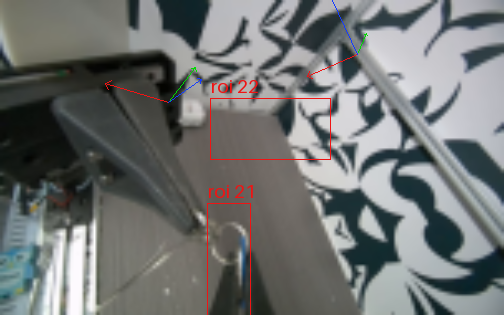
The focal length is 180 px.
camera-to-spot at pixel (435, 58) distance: 46.6 cm
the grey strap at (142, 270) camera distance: 37.5 cm
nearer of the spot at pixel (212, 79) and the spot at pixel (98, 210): The spot at pixel (98, 210)
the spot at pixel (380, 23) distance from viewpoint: 56.0 cm
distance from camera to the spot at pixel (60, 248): 33.4 cm
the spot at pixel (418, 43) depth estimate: 49.1 cm
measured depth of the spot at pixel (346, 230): 67.0 cm
